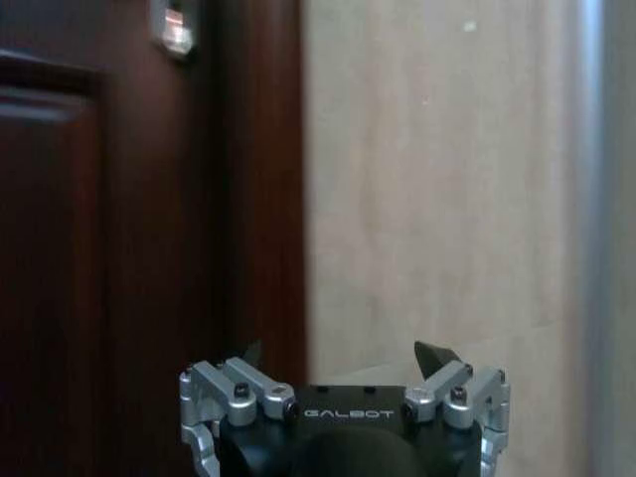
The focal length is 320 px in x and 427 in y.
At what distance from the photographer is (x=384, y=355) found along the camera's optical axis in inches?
15.71

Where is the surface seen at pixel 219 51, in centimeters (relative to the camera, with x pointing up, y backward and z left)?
(17.6, -39.8, 12.6)

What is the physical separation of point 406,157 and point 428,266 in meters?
0.111

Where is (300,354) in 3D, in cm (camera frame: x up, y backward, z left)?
(-8.9, -33.9, 2.2)

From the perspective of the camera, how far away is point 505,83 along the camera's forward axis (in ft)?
1.594

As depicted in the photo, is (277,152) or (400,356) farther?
(400,356)

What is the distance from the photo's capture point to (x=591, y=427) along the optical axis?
20.66 inches

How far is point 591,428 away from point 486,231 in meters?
0.318

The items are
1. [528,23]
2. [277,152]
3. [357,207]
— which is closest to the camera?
[277,152]

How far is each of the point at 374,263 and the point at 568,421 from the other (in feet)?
1.438

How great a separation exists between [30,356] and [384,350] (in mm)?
392

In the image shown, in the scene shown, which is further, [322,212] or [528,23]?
[528,23]

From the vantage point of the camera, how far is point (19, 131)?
1.108 feet

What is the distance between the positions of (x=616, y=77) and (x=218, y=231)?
64.1 centimetres

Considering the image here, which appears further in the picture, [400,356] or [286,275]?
[400,356]

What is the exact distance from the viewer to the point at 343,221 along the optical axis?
375 millimetres

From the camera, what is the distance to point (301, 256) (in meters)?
0.339

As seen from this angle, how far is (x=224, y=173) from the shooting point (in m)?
0.377

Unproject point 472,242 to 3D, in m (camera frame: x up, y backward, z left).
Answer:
(-0.002, -0.458, -0.214)

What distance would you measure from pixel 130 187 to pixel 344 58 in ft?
0.897

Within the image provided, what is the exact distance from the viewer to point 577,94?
544 mm

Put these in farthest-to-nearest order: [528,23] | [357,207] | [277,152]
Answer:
[528,23]
[357,207]
[277,152]

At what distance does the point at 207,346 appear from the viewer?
411 mm
